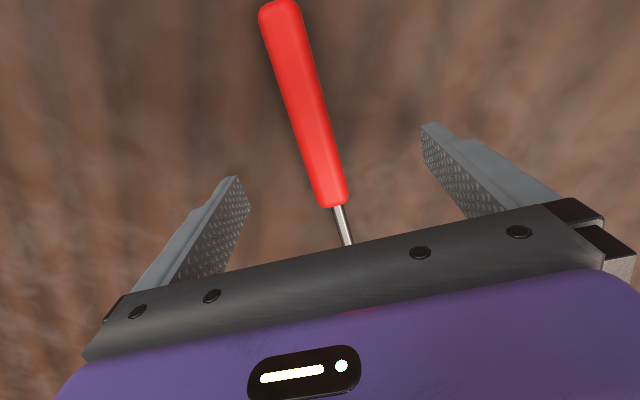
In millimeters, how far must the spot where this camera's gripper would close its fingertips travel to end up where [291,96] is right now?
47

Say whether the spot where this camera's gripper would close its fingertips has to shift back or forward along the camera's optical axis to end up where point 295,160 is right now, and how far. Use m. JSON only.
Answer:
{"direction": "forward", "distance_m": 0.021}

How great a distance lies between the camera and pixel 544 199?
8.7 centimetres

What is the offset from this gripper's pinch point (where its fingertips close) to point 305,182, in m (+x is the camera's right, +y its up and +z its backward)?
(-0.016, -0.006, -0.029)

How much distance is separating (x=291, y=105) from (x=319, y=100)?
1.6 centimetres

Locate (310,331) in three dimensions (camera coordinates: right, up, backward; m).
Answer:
(-0.002, -0.024, -0.056)

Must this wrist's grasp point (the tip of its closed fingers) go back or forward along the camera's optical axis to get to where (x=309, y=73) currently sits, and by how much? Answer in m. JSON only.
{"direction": "back", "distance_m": 0.024}

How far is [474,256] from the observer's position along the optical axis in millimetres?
62

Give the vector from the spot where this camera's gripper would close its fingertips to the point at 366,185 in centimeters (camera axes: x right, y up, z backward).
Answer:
(2.7, -0.9, -2.9)

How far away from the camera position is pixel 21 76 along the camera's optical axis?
0.183 m

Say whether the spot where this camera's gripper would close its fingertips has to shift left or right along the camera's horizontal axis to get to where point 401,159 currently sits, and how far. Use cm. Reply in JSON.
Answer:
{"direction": "right", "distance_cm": 4.9}

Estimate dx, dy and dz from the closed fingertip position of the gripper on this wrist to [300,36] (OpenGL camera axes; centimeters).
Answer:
(-1.6, 6.3, 3.2)

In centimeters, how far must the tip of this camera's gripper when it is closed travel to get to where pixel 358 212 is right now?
5.4

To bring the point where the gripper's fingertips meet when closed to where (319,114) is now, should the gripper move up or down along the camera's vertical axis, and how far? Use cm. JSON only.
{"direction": "up", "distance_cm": 2.9}

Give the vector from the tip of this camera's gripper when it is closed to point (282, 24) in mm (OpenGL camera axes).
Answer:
(-24, 67, 36)

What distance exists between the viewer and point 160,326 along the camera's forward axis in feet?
0.230

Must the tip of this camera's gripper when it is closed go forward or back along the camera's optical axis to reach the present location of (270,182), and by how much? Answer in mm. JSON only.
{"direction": "forward", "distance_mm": 29}

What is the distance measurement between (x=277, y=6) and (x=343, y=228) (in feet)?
0.462

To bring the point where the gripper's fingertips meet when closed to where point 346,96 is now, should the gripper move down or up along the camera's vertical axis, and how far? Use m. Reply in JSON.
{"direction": "up", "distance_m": 0.044}
